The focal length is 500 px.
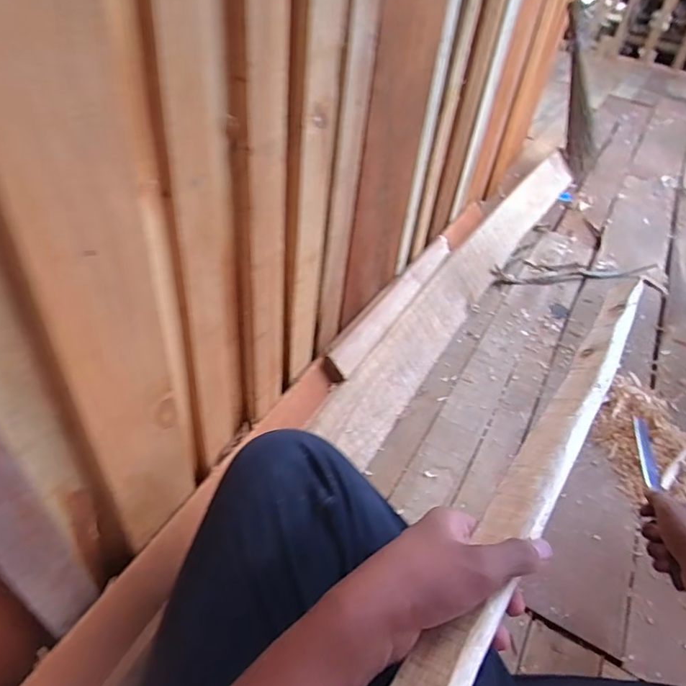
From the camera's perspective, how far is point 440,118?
0.883 m

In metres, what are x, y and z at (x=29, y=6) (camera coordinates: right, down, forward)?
(-0.157, -0.169, 0.252)

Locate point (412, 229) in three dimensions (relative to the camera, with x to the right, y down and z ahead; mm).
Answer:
(140, -226, 1003)

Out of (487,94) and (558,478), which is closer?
(558,478)

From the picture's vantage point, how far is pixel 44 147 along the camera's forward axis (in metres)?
0.292

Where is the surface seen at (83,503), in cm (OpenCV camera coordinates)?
(-24.8, 15.3, 48.0)

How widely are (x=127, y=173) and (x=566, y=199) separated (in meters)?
1.541

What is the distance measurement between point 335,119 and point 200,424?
38.2 cm

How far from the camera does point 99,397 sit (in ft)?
1.331

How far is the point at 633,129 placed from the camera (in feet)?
7.667

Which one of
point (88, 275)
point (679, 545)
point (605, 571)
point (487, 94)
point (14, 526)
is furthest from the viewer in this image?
point (487, 94)

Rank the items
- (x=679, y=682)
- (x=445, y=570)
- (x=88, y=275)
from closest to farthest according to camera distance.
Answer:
(x=445, y=570), (x=88, y=275), (x=679, y=682)

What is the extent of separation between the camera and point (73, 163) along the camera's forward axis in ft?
1.017

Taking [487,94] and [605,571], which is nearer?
[605,571]

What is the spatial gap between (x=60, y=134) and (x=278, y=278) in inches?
12.43

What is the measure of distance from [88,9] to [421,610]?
379mm

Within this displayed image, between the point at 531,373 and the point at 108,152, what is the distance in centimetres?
88.2

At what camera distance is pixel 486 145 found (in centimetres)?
130.4

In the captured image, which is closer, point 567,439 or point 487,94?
point 567,439

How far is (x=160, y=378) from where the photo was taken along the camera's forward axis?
1.542 ft

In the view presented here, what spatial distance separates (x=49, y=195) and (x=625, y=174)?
215.1cm

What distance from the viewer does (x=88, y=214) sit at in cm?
33.3

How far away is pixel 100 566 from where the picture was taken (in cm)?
53.6
